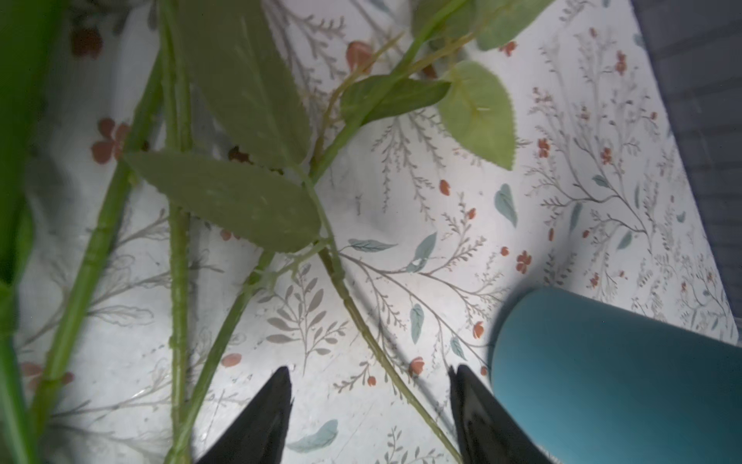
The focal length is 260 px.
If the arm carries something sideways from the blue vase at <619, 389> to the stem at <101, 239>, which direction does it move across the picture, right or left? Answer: left
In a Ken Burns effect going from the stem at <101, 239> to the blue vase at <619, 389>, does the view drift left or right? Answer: right
